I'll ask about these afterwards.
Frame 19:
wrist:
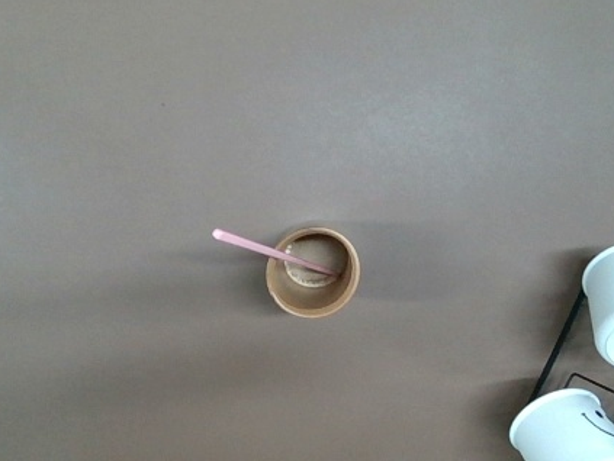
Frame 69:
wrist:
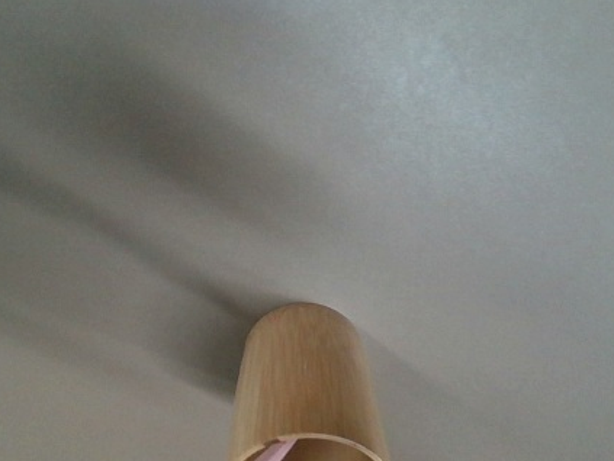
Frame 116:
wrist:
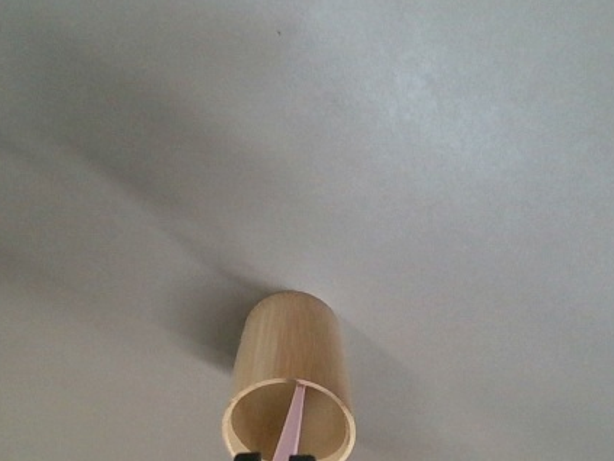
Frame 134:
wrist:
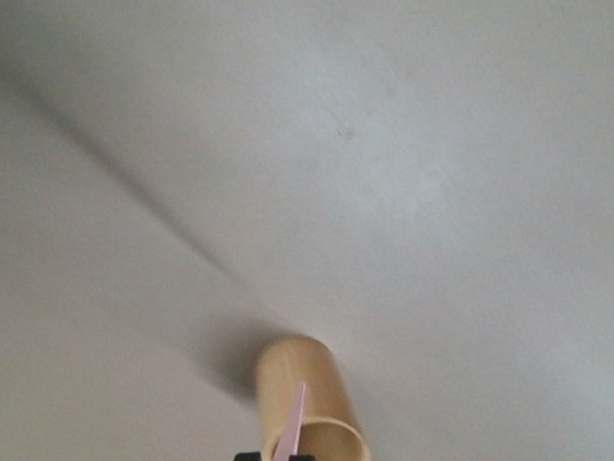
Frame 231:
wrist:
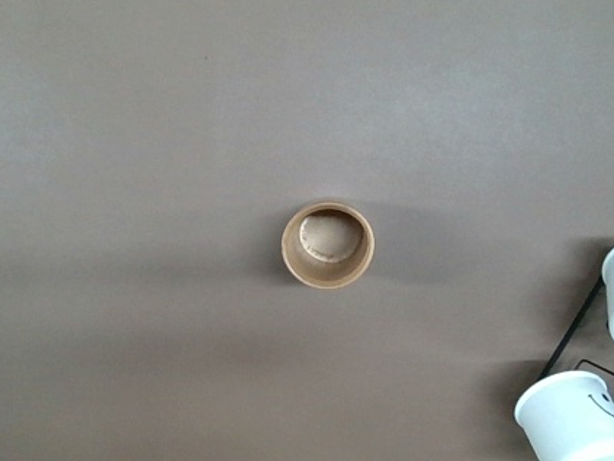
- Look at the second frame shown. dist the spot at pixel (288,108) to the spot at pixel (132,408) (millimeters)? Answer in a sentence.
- That's roughly 228 millimeters.
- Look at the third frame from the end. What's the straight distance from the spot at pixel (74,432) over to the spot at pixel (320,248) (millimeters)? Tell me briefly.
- 275 millimeters
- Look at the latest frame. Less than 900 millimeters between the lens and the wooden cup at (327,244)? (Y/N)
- Y
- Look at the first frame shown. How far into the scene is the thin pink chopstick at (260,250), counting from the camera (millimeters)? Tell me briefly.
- Roughly 454 millimeters.
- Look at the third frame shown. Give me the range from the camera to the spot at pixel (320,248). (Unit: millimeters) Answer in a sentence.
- It's 426 millimeters away.
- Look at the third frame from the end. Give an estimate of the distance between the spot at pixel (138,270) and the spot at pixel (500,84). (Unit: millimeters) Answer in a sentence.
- That's roughly 295 millimeters.
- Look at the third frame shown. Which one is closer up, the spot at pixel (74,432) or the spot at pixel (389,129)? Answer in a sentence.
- The spot at pixel (389,129) is closer.
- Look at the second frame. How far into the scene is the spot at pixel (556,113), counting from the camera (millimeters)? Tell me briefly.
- Looks like 316 millimeters.
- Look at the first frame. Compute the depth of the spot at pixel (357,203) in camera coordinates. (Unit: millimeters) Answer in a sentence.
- It's roughly 600 millimeters from the lens.
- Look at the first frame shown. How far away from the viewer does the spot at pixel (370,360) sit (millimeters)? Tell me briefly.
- Roughly 614 millimeters.
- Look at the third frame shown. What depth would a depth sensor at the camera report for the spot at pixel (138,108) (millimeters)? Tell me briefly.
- Looks like 396 millimeters.
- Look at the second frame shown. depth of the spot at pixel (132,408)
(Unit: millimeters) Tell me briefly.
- Roughly 378 millimeters.
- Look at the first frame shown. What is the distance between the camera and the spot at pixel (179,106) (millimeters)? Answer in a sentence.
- That's 597 millimeters.
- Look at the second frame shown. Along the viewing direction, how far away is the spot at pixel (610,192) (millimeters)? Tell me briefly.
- Somewhere near 332 millimeters.
